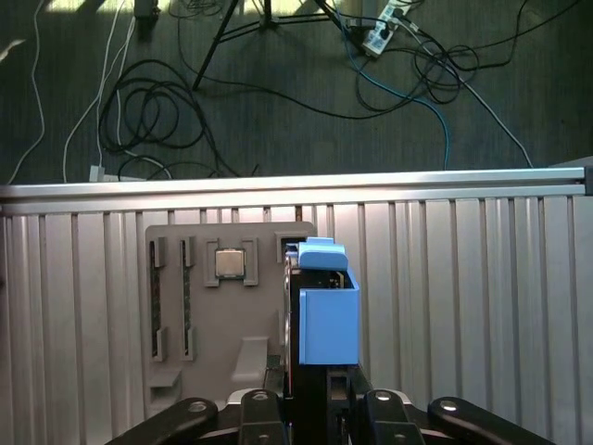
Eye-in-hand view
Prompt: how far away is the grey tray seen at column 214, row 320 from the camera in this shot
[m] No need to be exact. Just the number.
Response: 0.45

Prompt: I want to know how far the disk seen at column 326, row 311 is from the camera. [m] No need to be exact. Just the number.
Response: 0.12

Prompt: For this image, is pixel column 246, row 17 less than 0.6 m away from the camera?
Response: no

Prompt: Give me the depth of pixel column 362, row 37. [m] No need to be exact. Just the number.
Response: 1.30

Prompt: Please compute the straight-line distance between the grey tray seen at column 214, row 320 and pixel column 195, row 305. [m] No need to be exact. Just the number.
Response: 0.03

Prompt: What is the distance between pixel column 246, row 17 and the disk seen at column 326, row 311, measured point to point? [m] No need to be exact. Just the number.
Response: 1.42

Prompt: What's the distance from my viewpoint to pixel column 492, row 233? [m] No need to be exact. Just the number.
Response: 0.47

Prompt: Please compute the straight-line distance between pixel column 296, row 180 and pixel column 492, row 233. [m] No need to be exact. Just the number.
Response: 0.26

